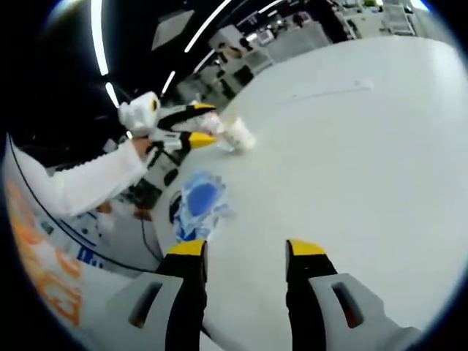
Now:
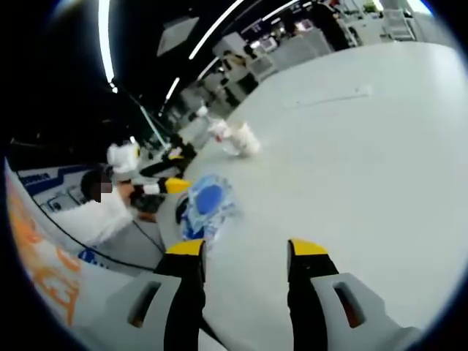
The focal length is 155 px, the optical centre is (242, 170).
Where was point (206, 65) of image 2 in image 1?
[202, 58]
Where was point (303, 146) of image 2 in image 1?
[300, 143]
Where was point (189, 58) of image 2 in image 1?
[185, 51]
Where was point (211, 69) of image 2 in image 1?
[207, 61]
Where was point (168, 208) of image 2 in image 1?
[163, 206]
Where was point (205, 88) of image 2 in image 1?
[201, 80]
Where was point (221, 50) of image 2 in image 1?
[217, 42]
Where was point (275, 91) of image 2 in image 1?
[271, 83]
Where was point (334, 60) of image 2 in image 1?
[332, 52]
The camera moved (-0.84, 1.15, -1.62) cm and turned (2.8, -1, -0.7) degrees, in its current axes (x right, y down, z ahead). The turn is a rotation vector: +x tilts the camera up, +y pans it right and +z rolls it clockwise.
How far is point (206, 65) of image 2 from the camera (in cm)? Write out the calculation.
In image 1: (202, 58)
Lens distortion: too large to triangulate
Estimated depth ≈ 328.2 cm
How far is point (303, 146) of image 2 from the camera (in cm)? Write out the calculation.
In image 1: (300, 143)
Lens distortion: too large to triangulate
Estimated depth ≈ 30.0 cm
